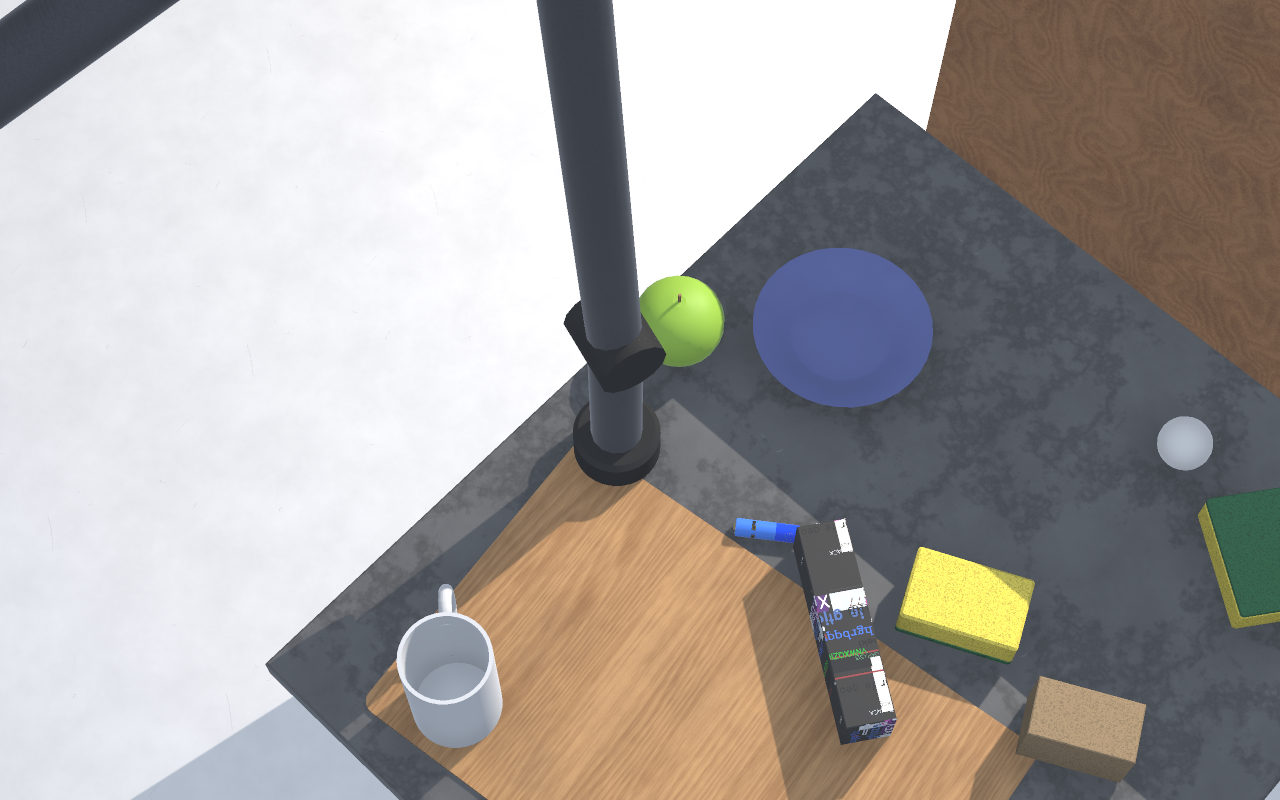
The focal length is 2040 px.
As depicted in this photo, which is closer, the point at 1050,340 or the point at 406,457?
the point at 1050,340

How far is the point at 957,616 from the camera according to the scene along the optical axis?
60.57 inches

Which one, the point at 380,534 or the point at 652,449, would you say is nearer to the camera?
the point at 652,449

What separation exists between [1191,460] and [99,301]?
4.419 feet

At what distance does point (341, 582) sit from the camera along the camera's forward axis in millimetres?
2254

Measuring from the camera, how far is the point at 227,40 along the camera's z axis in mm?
2565

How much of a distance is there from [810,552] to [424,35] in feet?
4.055

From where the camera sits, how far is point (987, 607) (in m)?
1.542

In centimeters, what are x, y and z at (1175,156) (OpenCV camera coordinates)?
(45.8, -20.8, 174.7)

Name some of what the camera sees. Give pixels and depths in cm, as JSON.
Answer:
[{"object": "box", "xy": [844, 632], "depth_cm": 152.2}, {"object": "plate", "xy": [842, 327], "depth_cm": 168.0}]

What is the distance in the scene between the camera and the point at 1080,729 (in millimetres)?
1479

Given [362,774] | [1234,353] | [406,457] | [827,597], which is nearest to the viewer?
[827,597]

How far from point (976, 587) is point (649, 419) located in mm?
284

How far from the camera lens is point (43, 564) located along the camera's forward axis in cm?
226.2

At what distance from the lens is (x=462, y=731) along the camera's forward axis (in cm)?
149.3

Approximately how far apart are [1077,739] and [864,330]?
38.7 cm

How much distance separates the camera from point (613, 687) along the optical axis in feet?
5.081

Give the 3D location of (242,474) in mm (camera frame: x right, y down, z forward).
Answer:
(-449, 84, 2310)
